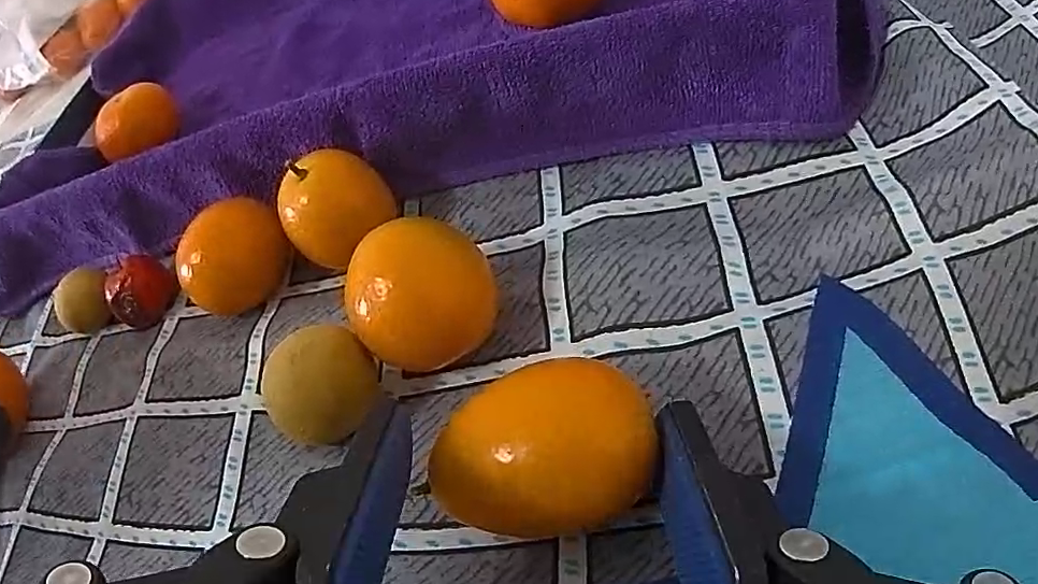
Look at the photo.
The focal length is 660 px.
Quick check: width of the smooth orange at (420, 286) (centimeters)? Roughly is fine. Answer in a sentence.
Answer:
The span of the smooth orange at (420, 286) from edge to edge is 3 centimeters.
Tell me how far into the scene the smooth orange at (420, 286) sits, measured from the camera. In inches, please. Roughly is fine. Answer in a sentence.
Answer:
The smooth orange at (420, 286) lies at roughly 5 inches from the camera.
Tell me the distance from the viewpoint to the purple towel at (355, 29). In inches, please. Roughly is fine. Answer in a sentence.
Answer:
In this image, the depth of the purple towel at (355, 29) is roughly 11 inches.
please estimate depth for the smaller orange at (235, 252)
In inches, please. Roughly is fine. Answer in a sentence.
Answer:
From the lens, the smaller orange at (235, 252) is about 7 inches away.
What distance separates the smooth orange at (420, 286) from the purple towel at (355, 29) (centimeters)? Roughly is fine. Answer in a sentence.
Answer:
Measured point to point, the smooth orange at (420, 286) and the purple towel at (355, 29) are 18 centimeters apart.
